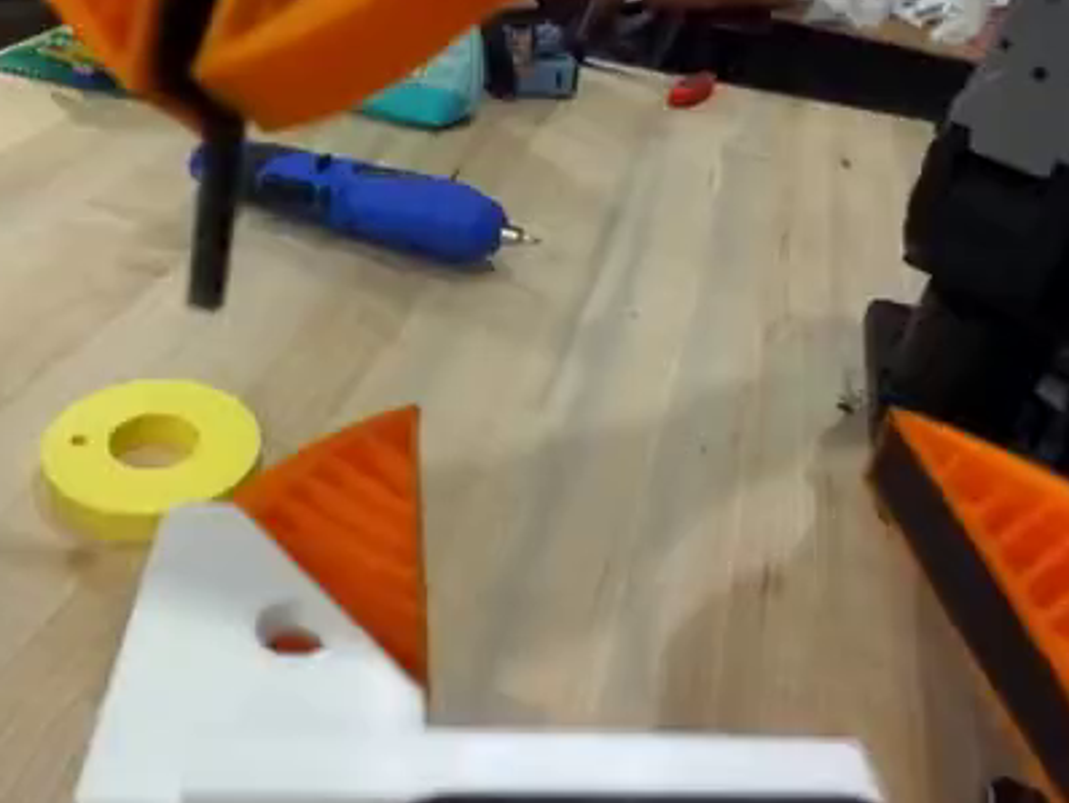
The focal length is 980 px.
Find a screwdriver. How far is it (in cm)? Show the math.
Position in the image: (423, 216)
Endpoints: (378, 243), (396, 170)
Apparent size = √((396 − 378)² + (243 − 170)²) = 75 px
Real size ≈ 4.5 cm
Depth = focal length × real size ÷ apparent size = 980 × 4.5 ÷ 75 = 58.8 cm
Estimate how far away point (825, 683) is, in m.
0.359
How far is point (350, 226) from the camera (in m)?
0.593
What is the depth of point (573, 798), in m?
0.098
